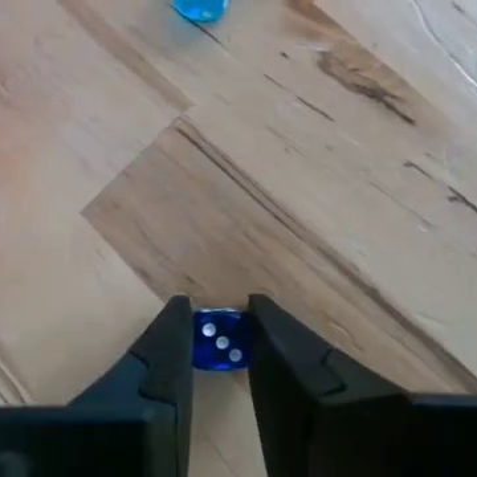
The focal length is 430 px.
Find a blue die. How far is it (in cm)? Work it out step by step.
Location: (223, 323)
Edge pixels: (222, 309), (222, 370)
Size in the image = 370 - 309 = 61 px
Physical size ≈ 1.5 cm
Distance from the camera = focal length × physical size / size in the image = 430 × 1.5 / 61 = 10.6 cm
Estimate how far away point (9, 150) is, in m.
0.121
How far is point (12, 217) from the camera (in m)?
0.119
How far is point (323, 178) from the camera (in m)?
0.110
